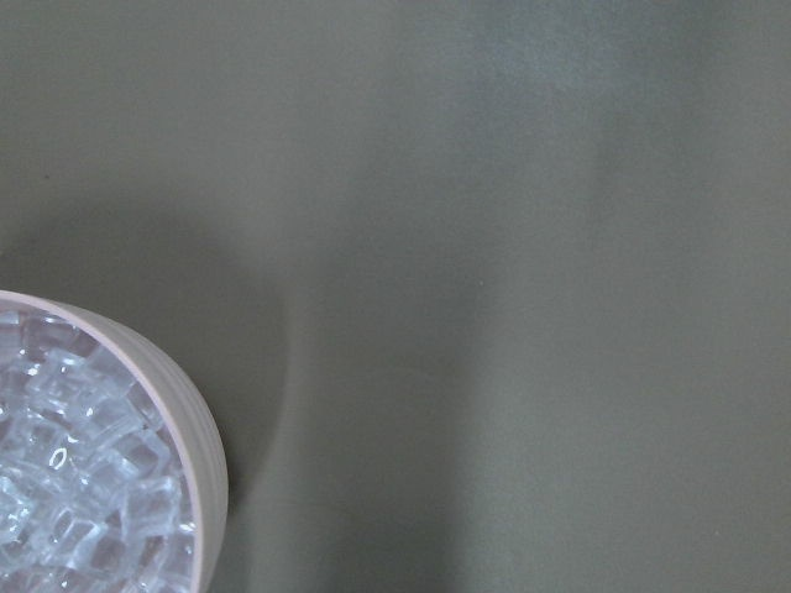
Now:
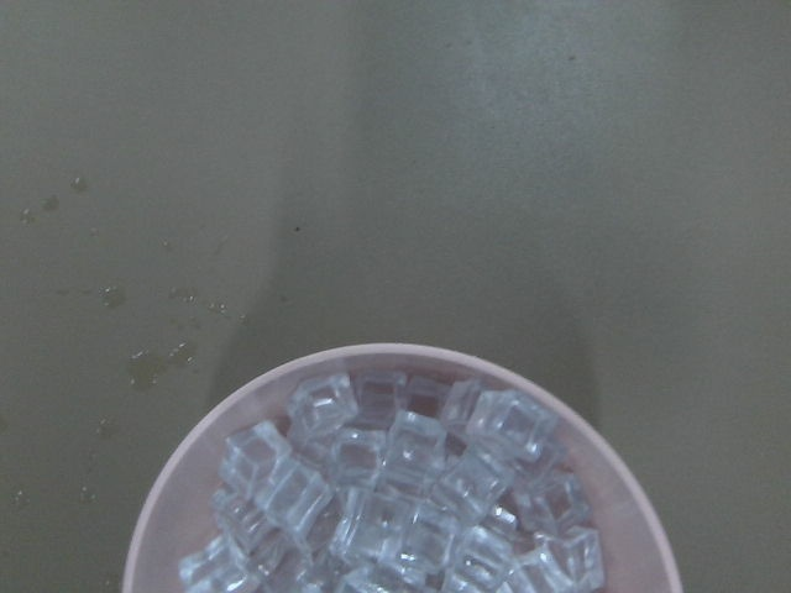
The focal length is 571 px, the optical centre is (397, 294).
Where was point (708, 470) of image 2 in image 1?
[371, 425]
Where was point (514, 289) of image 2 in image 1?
[225, 249]
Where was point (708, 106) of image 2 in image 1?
[413, 91]
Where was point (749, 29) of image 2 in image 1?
[461, 16]
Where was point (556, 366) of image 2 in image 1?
[254, 322]
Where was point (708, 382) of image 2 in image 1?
[381, 348]
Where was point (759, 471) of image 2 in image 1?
[414, 431]
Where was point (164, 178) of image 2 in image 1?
out of view
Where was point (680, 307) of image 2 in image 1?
[364, 278]
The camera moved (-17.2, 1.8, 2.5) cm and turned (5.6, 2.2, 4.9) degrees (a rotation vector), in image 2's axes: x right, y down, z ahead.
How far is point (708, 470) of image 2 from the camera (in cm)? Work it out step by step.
Match in image 1: (371, 425)
Lens distortion: small
Without the rotation = (371, 425) rotated by (-5.6, -2.2, -4.9) degrees = (362, 488)
Disparity in x = 362 − 708 = -346 px
Pixels from centre = 362 − 397 = -35 px
Depth = (focal length × move right − pixels from centre × move ahead) / disparity = (571 × (-17.2) − (-35) × 2.5) / (-346) = (-9821.2 − (-87.5)) / (-346) = -9733.7 / (-346) = 28.1 cm
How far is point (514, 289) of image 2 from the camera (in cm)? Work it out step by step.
Match in image 1: (225, 249)
Lens distortion: small
Without the rotation = (225, 249) rotated by (-5.6, -2.2, -4.9) degrees = (200, 321)
Disparity in x = 200 − 514 = -314 px
Pixels from centre = 200 − 397 = -197 px
Depth = (focal length × move right − pixels from centre × move ahead) / disparity = (571 × (-17.2) − (-197) × 2.5) / (-314) = (-9821.2 − (-492.5)) / (-314) = -9328.7 / (-314) = 29.7 cm
